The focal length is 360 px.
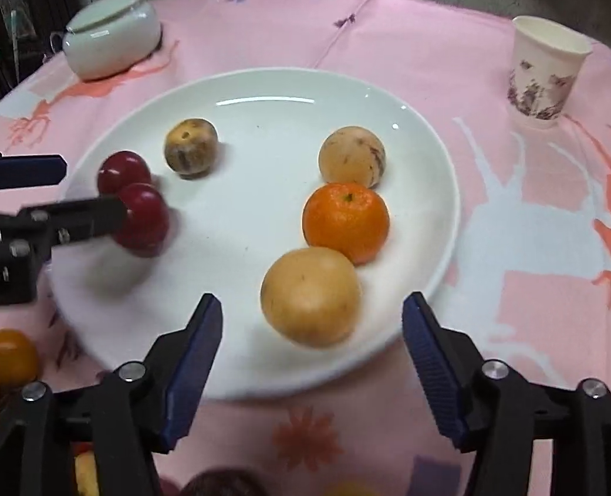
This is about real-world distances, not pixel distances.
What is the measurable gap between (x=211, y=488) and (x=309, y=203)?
0.144 meters

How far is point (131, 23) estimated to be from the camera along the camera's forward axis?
33.2 cm

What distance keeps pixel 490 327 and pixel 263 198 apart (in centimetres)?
15.3

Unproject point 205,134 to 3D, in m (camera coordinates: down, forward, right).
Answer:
(-0.074, 0.224, -0.066)

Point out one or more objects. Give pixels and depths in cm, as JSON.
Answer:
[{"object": "tan fruit", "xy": [310, 297], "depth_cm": 14.8}, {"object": "orange", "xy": [345, 222], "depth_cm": 16.9}]

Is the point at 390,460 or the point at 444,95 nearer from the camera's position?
the point at 390,460

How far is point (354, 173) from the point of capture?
20.0cm

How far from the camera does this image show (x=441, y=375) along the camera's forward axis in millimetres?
83

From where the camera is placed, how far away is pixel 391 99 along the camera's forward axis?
0.233 m

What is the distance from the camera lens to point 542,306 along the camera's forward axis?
165 mm

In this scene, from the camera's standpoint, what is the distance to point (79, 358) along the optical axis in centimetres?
17.2

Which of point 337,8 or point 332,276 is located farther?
point 337,8

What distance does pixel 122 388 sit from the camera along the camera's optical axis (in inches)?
2.74

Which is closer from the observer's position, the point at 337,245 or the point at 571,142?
the point at 337,245

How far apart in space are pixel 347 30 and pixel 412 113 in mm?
194

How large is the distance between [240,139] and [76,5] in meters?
1.425

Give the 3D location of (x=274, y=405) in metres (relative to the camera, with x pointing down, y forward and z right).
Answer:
(0.075, 0.159, -0.015)

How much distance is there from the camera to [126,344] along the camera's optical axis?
0.157 m
